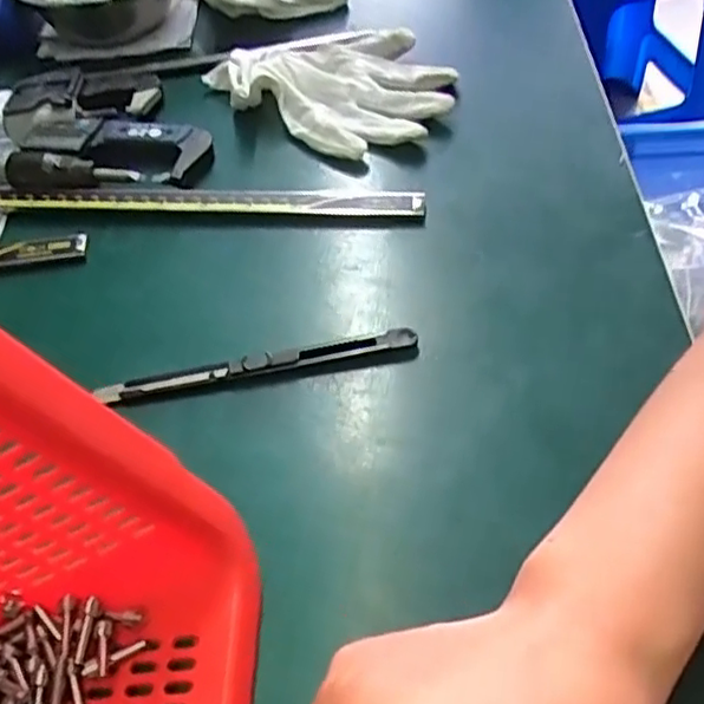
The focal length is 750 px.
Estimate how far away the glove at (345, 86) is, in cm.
47.1
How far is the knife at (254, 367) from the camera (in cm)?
34.3
